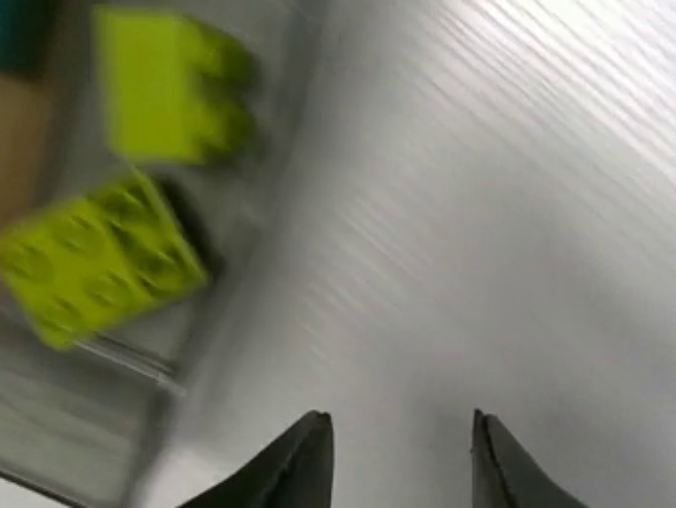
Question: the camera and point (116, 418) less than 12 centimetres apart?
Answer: No.

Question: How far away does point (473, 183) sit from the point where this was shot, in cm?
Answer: 20.4 centimetres.

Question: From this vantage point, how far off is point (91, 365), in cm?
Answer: 23.2 centimetres.

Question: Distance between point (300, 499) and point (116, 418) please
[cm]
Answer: 10.2 centimetres.

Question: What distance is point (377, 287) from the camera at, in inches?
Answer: 8.5 inches.

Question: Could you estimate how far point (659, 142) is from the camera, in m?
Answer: 0.190 metres.

